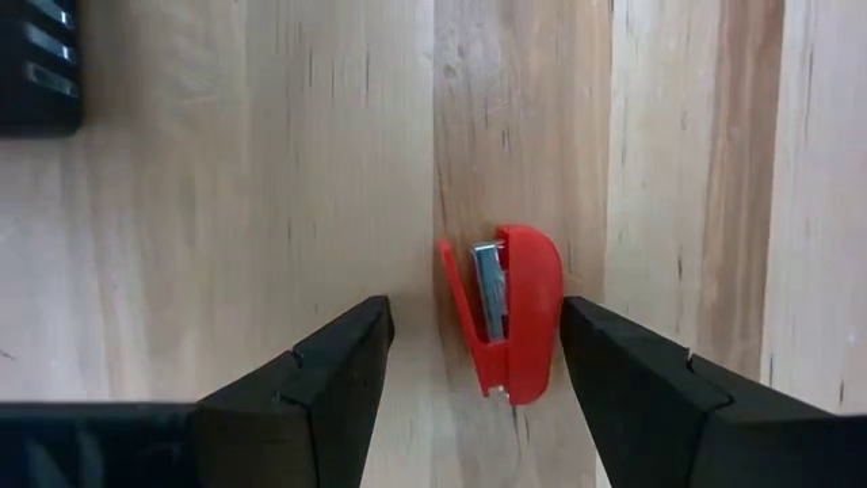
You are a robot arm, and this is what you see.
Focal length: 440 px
What horizontal-and-vertical displacement aligns the gripper with the small red stapler seen at (514, 315)? Roughly is fine. Write numbers in words.
Answer:
seven millimetres to the right and seven millimetres up
Tell me how far into the scene the small red stapler seen at (514, 315) sits, measured from the camera. Roughly is fine. Write numbers in words.
Answer:
ninety-nine millimetres
